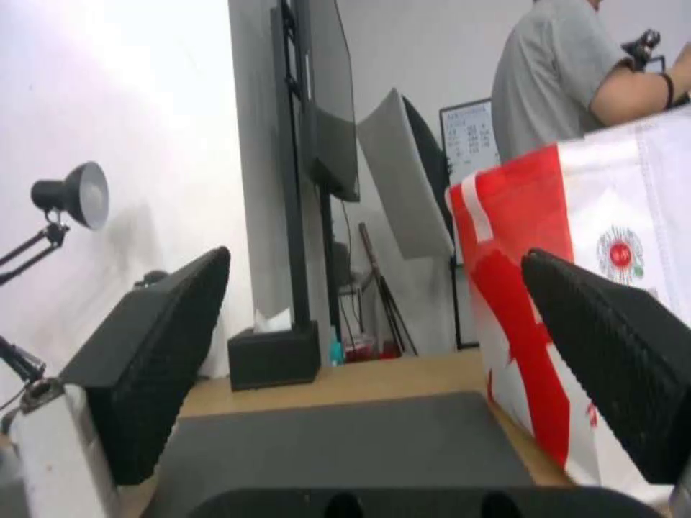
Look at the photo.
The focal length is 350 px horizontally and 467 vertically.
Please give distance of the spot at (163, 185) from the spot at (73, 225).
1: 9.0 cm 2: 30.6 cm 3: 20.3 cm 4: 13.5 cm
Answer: 2: 30.6 cm
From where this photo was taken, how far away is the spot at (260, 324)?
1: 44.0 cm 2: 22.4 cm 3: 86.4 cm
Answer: 3: 86.4 cm
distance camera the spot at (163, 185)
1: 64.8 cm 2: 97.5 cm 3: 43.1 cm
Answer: 2: 97.5 cm
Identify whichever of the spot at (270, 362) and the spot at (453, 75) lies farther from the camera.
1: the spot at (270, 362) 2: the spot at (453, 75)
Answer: 2: the spot at (453, 75)
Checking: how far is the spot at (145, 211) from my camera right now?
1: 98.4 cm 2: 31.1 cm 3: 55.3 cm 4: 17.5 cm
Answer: 1: 98.4 cm
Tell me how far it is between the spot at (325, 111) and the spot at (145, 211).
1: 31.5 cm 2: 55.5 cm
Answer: 2: 55.5 cm
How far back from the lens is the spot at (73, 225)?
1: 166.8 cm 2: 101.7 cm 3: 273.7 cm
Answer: 2: 101.7 cm
